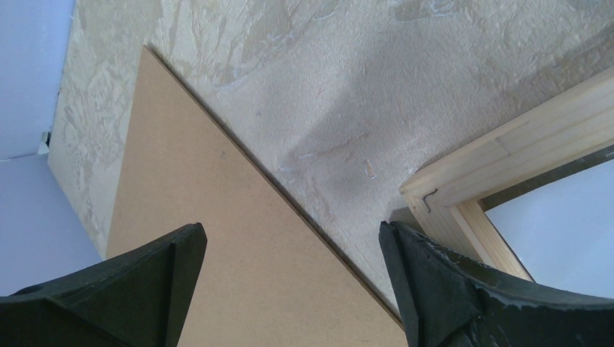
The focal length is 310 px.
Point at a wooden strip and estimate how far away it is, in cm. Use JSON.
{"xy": [563, 130], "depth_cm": 8.8}
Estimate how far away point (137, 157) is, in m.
0.273
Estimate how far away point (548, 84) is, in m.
0.103
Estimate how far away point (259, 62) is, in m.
0.168
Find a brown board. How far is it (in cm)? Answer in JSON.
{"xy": [280, 296], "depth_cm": 21.7}
